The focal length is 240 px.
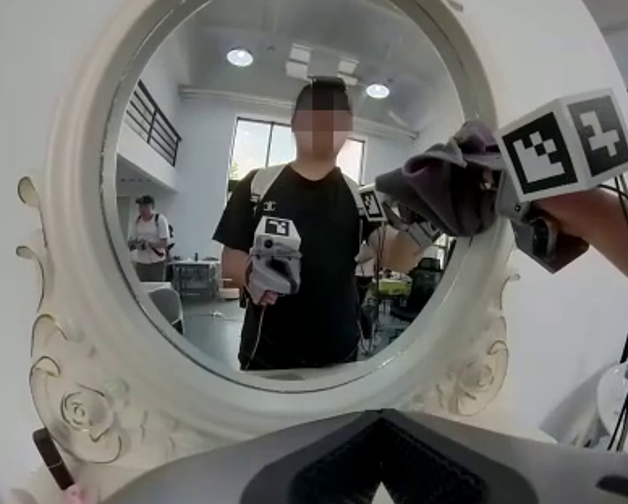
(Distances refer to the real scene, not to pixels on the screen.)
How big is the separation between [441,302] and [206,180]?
5.94 m

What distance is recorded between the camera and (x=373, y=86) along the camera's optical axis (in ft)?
16.75

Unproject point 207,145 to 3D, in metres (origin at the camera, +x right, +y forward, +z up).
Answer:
(-2.386, 5.398, 2.367)

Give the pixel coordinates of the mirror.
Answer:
(275, 192)

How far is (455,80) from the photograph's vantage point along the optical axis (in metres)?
0.31

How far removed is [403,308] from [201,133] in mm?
5538

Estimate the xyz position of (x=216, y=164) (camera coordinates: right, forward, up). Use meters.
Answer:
(-2.180, 5.453, 1.929)

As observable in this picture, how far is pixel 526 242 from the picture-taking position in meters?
0.19

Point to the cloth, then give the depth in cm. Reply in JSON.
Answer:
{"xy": [441, 188], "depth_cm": 27.5}

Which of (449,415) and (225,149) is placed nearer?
(449,415)

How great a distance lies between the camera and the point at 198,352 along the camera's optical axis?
0.836ft

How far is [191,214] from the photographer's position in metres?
5.36

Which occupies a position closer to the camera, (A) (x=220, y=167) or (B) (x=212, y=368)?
(B) (x=212, y=368)

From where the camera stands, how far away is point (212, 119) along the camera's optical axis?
536.7 cm

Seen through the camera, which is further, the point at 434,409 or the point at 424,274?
the point at 424,274

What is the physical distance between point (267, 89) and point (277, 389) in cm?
631.8

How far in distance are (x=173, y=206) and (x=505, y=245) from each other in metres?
6.10

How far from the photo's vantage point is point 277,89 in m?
5.25

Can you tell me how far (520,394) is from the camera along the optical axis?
29.2cm
